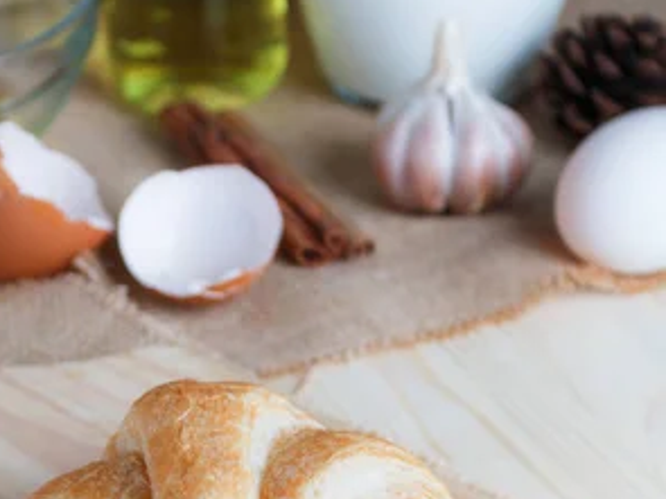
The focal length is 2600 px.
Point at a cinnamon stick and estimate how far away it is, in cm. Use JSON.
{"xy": [276, 172], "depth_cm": 78.7}
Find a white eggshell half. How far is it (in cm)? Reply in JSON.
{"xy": [199, 229], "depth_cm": 75.6}
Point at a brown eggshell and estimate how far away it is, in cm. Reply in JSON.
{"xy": [12, 224], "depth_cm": 74.2}
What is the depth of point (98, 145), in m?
0.837
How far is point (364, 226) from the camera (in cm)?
79.0
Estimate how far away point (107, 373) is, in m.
0.686
